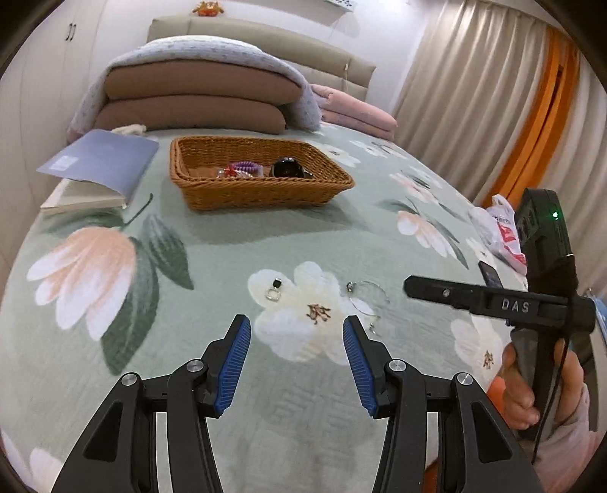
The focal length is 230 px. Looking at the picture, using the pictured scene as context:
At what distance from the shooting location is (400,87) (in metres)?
1.841

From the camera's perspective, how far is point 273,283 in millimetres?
255

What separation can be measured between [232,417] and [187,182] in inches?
9.76

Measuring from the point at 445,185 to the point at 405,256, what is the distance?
1.012 meters

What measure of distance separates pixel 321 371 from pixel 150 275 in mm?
198

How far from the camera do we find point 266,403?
0.540ft

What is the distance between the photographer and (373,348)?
87mm

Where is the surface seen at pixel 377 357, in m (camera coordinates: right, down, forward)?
(0.031, 0.038, 0.082)

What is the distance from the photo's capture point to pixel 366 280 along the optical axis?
306mm

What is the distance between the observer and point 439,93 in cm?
144.1

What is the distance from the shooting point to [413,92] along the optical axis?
5.585 ft

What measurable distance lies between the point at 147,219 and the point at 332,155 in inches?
23.31

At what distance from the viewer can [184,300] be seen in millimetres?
208

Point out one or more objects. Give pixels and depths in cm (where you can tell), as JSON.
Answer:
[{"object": "thin silver necklace", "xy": [366, 303]}, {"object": "blue folder", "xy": [101, 161]}, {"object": "plastic bag", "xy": [503, 231]}, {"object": "black watch", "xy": [289, 167], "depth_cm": 38.2}, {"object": "small earring", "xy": [274, 292], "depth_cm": 24.8}, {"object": "purple coil hair tie", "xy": [246, 166]}]

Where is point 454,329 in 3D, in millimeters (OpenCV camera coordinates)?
(235, 105, 285)

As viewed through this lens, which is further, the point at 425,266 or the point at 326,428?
the point at 425,266

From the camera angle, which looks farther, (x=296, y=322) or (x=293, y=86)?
(x=293, y=86)

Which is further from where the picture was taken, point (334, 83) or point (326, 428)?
point (334, 83)
